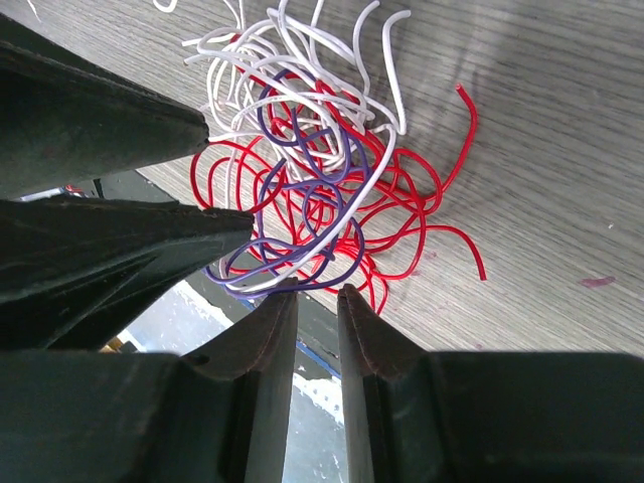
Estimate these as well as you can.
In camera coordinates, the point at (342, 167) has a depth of 7 in.
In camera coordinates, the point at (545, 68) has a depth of 4 in.
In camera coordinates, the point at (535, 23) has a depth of 4 in.
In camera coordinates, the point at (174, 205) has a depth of 4 in.
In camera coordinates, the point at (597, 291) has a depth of 5 in.
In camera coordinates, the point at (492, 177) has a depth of 5 in.
